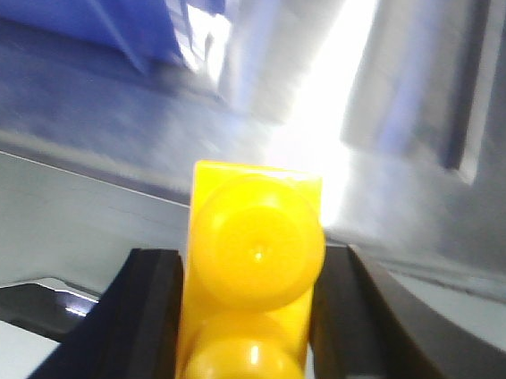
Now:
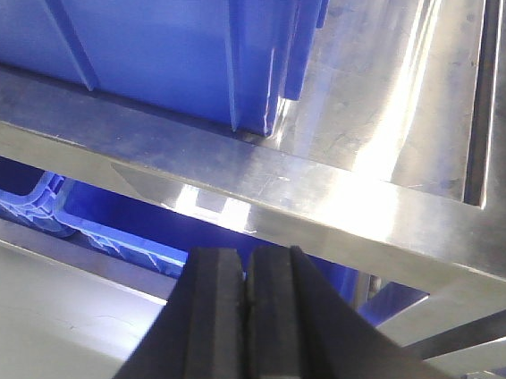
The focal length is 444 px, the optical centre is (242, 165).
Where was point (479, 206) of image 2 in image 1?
[460, 173]
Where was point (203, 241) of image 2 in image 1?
hidden
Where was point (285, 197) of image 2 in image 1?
hidden
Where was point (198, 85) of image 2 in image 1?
[75, 12]
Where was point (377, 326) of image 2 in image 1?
hidden
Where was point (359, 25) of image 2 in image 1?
out of view
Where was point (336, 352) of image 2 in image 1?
on the gripper
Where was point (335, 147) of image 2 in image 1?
[284, 84]
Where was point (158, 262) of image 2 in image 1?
hidden
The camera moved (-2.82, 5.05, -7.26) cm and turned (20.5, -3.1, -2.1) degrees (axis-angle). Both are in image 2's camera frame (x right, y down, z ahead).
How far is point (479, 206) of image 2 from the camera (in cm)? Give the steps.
Same point in image 1: (460, 173)
Lens distortion: small
Corrected for the turn = (460, 173) rotated by (-20.5, 3.1, 2.1) degrees = (506, 353)
Disparity in y = 353 − 206 = 147 px
Pixels from centre = 353 − 165 = 188 px
Depth = (focal length × move down − pixels from centre × move ahead) / disparity = (444 × 5.05 − 188 × (-7.26)) / 147 = (2242.2 − (-1364.88)) / 147 = 3607.08 / 147 = 24.5 cm
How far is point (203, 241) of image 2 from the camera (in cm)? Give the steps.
Same point in image 1: hidden, so can't triangulate
Depth ≈ 82.2 cm
